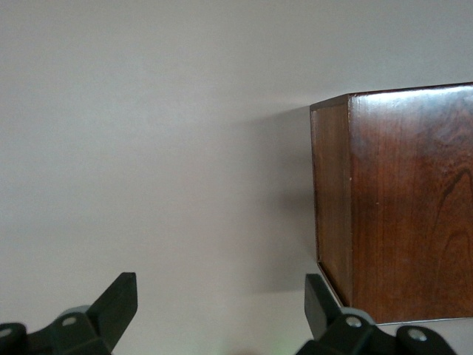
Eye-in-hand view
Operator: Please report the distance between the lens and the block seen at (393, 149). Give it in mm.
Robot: 383 millimeters
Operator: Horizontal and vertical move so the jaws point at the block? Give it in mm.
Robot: 218 millimeters right, 84 millimeters up
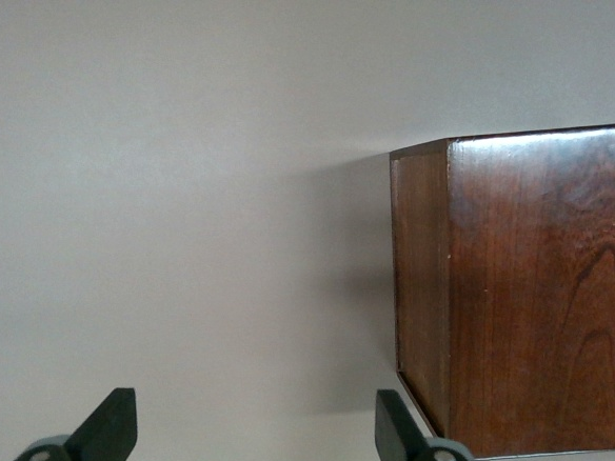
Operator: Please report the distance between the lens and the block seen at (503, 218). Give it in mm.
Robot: 393 millimeters
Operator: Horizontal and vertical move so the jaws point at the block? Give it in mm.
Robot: 226 millimeters right, 79 millimeters up
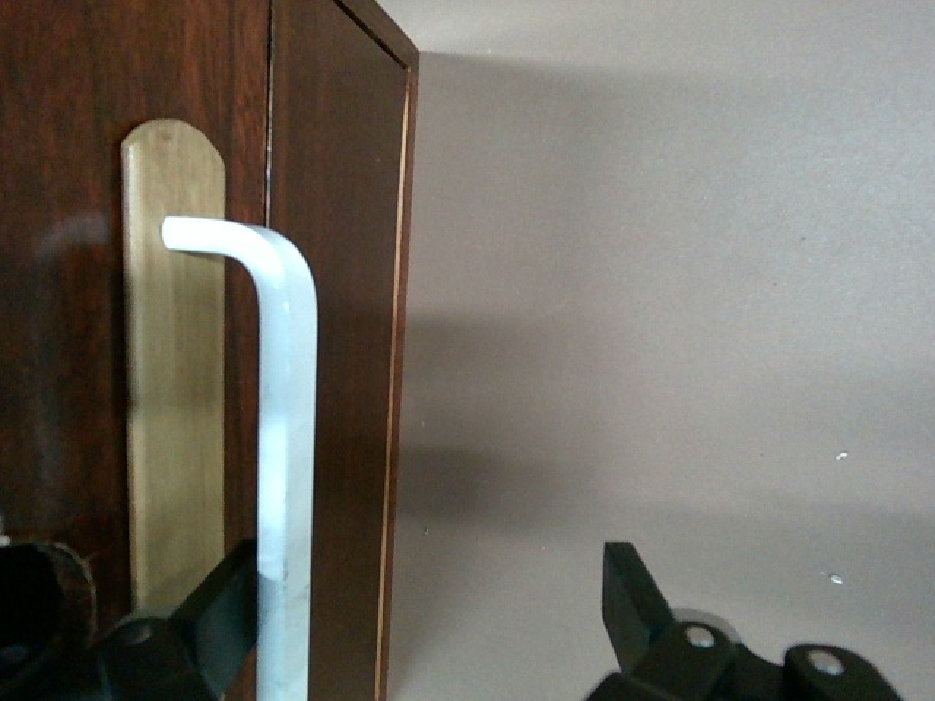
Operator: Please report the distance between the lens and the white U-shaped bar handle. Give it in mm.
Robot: 120 millimeters
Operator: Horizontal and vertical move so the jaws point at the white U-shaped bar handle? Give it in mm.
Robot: 30 millimeters left, 83 millimeters up
